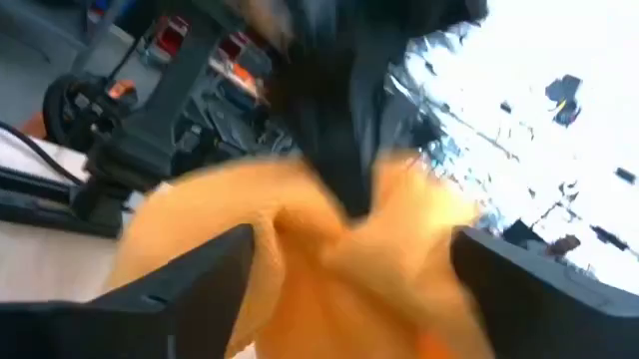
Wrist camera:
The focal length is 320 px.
### For alignment with the yellow towel at (389, 295), would you move the gripper left or right?
right

### For this image, determine the depth of the yellow towel at (389, 295). I need it in centimeters.
around 10.5 centimeters

